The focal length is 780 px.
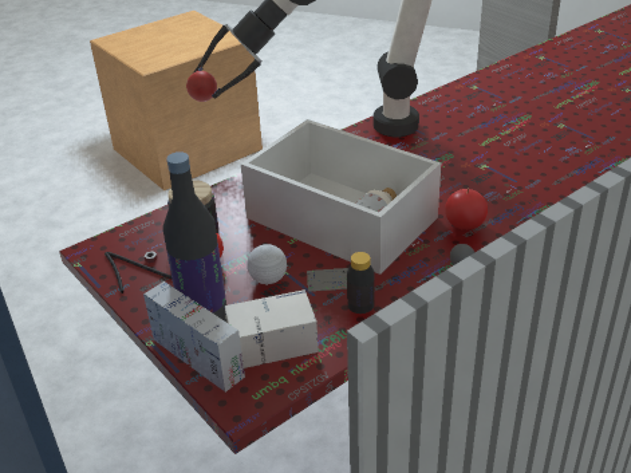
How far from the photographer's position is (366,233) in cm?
130.4

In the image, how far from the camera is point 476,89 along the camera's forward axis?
187.9 cm

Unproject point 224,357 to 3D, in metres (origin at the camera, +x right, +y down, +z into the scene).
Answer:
(-0.127, 0.168, 1.103)

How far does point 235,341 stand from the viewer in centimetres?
110.7

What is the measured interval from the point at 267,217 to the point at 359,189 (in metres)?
0.21

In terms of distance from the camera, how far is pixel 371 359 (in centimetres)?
66.7

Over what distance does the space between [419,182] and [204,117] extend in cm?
162.5

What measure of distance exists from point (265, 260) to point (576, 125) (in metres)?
0.84

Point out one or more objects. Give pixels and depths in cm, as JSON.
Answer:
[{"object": "card", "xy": [327, 279], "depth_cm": 133.0}, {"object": "bottle", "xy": [192, 241], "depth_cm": 112.7}, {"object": "ball", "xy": [267, 264], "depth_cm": 128.4}]

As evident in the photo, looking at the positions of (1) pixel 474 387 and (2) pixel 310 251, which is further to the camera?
(2) pixel 310 251

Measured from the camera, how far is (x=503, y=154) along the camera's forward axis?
163.2 centimetres

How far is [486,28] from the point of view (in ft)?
8.31

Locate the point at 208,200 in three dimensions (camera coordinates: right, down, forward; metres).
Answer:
(-0.187, -0.063, 1.375)

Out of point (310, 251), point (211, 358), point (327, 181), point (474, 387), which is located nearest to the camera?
point (474, 387)

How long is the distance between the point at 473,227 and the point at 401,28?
0.46 metres

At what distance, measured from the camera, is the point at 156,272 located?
1.36 metres

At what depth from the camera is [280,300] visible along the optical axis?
3.922ft
